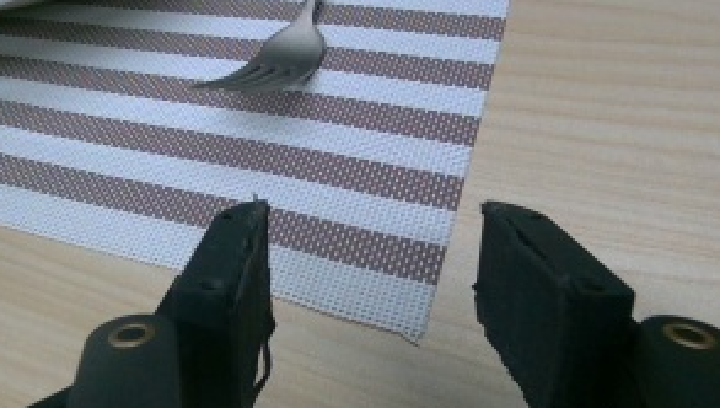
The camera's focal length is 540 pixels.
> Tell me which of the surface at 627,114 and the surface at 578,379 sits nearer to the lens.
the surface at 578,379
> Tell me which of the surface at 404,99 and the surface at 468,244 sits nearer to the lens.
the surface at 468,244
> what depth is the surface at 156,239 at
156 millimetres
> What distance separates the surface at 251,197 from the surface at 573,183?
92 millimetres
> How far is the surface at 251,197 from where the picture was taken?
160 millimetres
> I'd like to know the distance between the surface at 156,239 and the surface at 578,379.
123 millimetres
